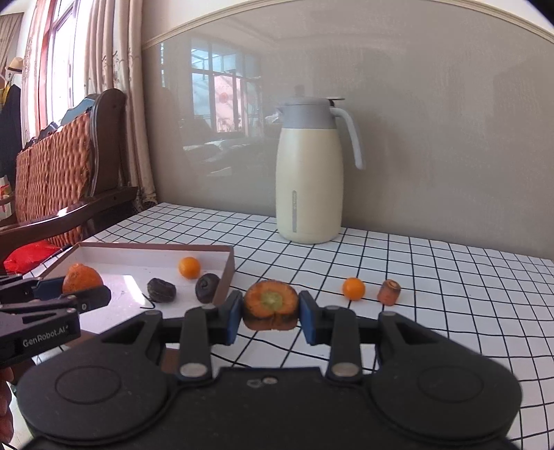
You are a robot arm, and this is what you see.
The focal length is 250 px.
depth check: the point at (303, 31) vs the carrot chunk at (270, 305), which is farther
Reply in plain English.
Of the pair the point at (303, 31) and the carrot chunk at (270, 305), the one farther out is the point at (303, 31).

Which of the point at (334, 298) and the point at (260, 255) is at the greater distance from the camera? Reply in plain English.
Of the two, the point at (334, 298) and the point at (260, 255), the farther is the point at (260, 255).

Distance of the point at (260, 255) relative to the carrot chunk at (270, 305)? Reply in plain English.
From the carrot chunk at (270, 305) to the point at (260, 255) it is 33.5 cm.

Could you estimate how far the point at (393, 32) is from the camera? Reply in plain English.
From the look of it, the point at (393, 32) is 36.6 cm from the camera.

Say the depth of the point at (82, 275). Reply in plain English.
The camera is separated from the point at (82, 275) by 18.0 cm.

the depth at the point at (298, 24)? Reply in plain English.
The point at (298, 24) lies at roughly 44.0 cm from the camera.

